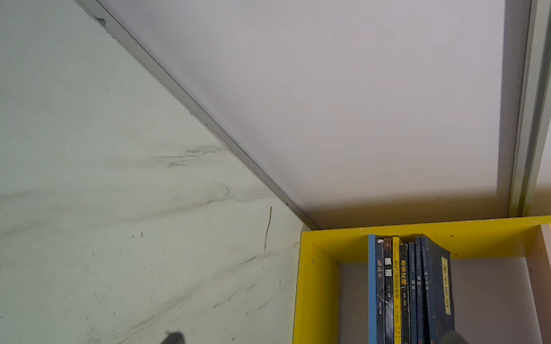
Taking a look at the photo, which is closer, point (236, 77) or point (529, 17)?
point (529, 17)

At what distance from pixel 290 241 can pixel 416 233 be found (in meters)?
0.221

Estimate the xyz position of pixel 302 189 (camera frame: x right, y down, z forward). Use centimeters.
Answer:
(5.5, 3.0, 67.6)

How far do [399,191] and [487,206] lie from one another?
17.1 cm

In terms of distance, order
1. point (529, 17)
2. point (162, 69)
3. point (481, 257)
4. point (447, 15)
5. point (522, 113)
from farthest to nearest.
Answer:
point (481, 257)
point (162, 69)
point (522, 113)
point (447, 15)
point (529, 17)

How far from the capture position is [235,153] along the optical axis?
0.536 meters

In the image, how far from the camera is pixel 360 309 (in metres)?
0.790

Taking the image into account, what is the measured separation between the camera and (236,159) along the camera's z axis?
52.3 centimetres

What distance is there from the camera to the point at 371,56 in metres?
0.371

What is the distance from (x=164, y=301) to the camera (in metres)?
0.385

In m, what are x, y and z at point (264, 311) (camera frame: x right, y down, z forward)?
(-0.013, 0.193, 0.547)

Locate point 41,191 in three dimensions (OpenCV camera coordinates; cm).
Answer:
(-17.2, 1.3, 29.1)

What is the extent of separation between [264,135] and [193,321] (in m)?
0.250

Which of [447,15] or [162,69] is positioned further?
[162,69]

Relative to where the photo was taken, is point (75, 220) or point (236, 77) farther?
point (236, 77)

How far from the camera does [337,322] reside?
789 mm

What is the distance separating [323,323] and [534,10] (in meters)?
0.619

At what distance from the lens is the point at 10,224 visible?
0.273 m

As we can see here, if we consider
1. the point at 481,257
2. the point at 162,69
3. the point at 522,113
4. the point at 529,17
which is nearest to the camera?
the point at 529,17

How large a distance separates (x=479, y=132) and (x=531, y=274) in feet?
1.117

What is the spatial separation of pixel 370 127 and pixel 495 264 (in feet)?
1.448

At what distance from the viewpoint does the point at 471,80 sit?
374 mm

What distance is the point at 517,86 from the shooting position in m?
0.359
